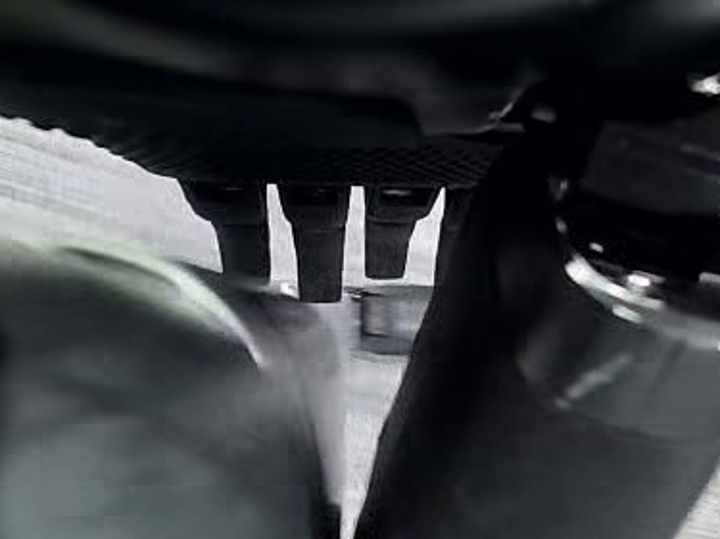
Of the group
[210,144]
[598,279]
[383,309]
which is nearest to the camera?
[598,279]

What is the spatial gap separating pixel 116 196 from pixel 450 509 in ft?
1.829

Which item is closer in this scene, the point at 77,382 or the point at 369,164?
the point at 77,382

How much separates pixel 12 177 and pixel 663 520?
1.944ft

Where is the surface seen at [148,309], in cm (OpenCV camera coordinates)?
(-2.5, 0.5, 6.9)

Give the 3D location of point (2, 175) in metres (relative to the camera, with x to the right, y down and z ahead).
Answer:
(-0.314, -0.082, 0.530)

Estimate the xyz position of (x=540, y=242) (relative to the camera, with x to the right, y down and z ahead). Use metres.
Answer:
(0.016, -0.002, 0.053)

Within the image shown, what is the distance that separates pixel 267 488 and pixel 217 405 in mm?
13

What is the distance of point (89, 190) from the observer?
55.1 centimetres

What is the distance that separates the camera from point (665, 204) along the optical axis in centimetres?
5.4

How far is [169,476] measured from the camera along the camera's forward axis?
6.2cm

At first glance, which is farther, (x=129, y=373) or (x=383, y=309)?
(x=383, y=309)

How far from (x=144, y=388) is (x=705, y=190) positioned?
60 millimetres

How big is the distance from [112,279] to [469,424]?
0.148 feet

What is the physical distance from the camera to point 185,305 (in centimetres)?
7.5

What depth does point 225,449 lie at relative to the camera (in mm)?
69

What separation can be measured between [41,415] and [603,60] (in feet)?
0.194

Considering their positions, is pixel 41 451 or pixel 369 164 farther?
pixel 369 164

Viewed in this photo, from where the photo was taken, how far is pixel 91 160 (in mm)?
559

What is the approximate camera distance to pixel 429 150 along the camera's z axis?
2.95 inches

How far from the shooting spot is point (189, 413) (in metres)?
0.067

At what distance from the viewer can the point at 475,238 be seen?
0.198ft

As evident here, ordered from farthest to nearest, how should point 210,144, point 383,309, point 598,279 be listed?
1. point 383,309
2. point 210,144
3. point 598,279
